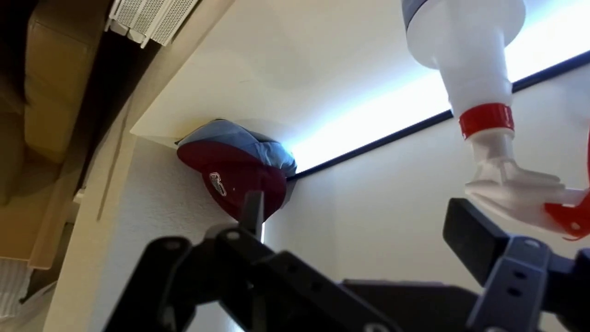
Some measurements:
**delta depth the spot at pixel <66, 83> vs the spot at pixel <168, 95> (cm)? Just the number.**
12.8

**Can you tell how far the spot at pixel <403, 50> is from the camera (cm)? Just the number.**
51.8

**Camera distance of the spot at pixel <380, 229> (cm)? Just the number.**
61.4

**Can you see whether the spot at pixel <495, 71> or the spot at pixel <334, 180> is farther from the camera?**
spot at pixel <334, 180>

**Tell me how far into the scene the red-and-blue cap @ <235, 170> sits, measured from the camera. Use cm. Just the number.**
72.8

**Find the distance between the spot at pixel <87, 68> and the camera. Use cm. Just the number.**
72.2

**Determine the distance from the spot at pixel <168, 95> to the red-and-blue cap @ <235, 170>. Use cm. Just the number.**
20.2

